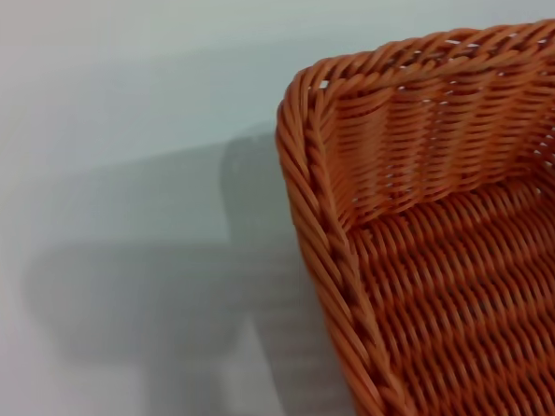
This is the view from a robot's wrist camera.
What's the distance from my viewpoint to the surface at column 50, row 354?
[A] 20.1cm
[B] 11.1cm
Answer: [A]
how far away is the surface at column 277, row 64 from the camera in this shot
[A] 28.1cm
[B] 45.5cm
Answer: [A]
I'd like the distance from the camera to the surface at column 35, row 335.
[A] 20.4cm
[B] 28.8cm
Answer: [A]
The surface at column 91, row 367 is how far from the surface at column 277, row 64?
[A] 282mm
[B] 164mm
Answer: [B]
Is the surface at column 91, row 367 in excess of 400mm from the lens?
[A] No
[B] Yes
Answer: [A]
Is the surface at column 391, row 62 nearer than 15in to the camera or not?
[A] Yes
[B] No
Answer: [A]
